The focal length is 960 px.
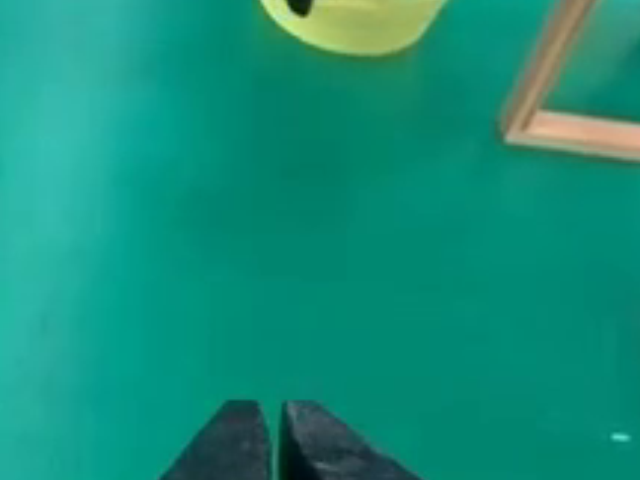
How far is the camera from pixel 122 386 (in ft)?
1.210

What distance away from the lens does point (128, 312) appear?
39.5 centimetres

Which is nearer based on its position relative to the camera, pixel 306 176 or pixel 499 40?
pixel 306 176

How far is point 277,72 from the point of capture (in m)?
0.533

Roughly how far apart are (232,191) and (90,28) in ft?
0.462

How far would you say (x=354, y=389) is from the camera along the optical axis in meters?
0.396

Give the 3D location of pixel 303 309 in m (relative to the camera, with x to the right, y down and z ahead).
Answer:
(-0.008, 0.030, 0.419)

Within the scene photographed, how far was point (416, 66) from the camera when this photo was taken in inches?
22.19

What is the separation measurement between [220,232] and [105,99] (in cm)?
10.4

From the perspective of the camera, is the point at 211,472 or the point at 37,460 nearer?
the point at 211,472

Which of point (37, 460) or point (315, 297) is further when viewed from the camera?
point (315, 297)

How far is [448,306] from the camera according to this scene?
1.447ft

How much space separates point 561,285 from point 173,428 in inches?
8.04

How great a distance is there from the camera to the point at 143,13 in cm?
54.4

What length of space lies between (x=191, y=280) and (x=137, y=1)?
20.9 cm

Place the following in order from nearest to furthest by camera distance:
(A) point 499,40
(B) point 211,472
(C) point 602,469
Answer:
1. (B) point 211,472
2. (C) point 602,469
3. (A) point 499,40

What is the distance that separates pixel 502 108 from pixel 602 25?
0.135 metres

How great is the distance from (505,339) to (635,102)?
0.223m

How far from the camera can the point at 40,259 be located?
0.403m

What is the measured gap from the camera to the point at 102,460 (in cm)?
34.5

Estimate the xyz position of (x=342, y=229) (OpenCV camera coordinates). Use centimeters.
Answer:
(0.9, -0.4, 45.9)

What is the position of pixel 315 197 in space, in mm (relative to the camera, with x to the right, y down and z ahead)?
(-3, -20, 470)

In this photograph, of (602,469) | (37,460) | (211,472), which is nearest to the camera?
(211,472)
